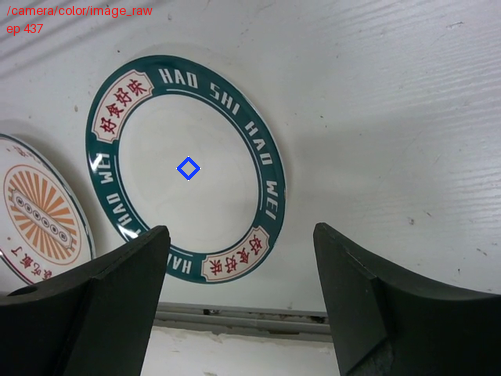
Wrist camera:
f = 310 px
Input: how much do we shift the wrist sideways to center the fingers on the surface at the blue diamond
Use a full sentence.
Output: Measured left/right from the fingertips, the surface at the blue diamond sits 45 millimeters left.
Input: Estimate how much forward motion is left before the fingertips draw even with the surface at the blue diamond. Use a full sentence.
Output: The axial distance from the jaws to the surface at the blue diamond is 90 millimeters.
